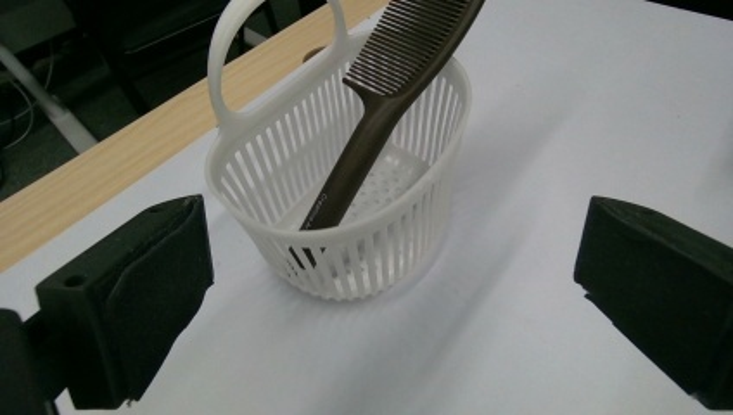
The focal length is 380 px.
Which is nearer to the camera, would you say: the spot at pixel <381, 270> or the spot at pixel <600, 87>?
The spot at pixel <381, 270>.
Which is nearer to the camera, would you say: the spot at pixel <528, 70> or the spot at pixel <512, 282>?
The spot at pixel <512, 282>.
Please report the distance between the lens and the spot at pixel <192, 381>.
7.9 inches.
